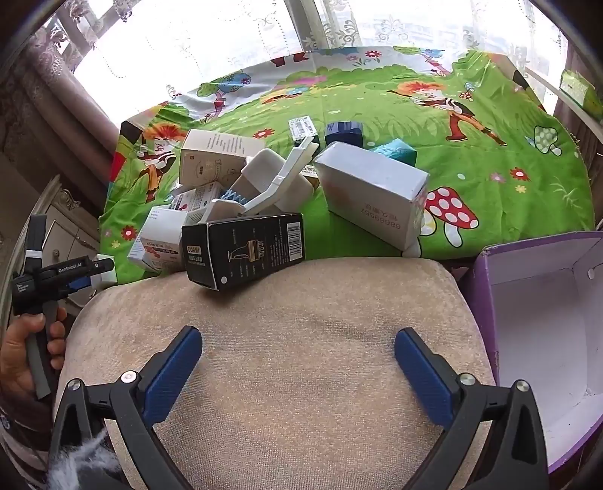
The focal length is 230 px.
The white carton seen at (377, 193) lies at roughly 15.1 cm from the camera.
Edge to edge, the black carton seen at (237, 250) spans 3.9 cm.
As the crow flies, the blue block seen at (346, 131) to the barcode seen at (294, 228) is 17.2 cm.
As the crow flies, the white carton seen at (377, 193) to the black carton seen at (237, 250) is 10.2 cm.
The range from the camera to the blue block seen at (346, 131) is 25.4 cm.
